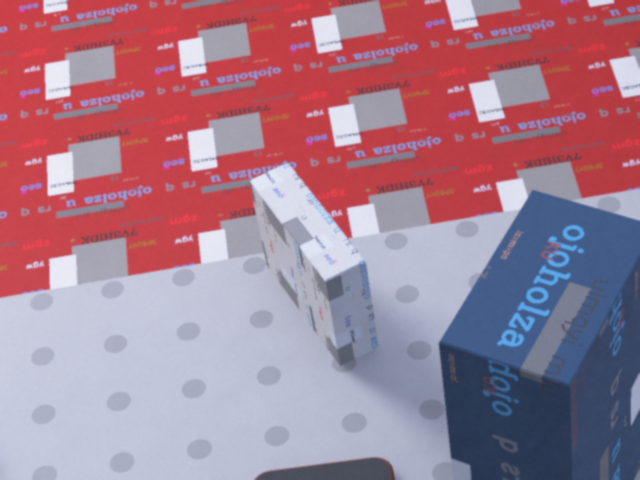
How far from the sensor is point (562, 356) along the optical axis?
2.474 feet

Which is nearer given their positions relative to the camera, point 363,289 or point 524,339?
point 524,339

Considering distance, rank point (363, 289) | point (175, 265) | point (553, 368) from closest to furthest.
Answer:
point (553, 368) < point (363, 289) < point (175, 265)

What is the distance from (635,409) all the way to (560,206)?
0.119 m

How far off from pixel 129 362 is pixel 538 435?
30.2 cm

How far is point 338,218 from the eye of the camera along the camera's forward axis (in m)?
2.314

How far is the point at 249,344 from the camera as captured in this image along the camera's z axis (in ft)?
3.284

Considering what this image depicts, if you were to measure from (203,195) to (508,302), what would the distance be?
63.55 inches

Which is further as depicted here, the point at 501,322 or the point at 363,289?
the point at 363,289

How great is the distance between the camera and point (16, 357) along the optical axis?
1015mm

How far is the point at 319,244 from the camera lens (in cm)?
94.8

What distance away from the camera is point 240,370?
0.989m

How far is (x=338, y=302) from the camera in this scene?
3.104ft

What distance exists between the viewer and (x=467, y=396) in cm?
78.6

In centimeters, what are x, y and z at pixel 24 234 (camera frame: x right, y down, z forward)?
(-39.3, -0.7, 236.2)

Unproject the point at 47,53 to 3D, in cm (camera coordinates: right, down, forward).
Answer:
(-40.2, -27.5, 261.4)

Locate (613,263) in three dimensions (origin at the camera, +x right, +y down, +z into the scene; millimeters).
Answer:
(130, 10, 786)

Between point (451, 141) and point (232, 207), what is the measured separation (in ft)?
1.012

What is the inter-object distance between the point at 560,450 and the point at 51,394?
333 millimetres

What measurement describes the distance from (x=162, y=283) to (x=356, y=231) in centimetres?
126.1

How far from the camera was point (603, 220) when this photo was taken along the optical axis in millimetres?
805

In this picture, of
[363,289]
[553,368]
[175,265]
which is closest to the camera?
[553,368]

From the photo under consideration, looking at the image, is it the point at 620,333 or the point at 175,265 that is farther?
the point at 175,265
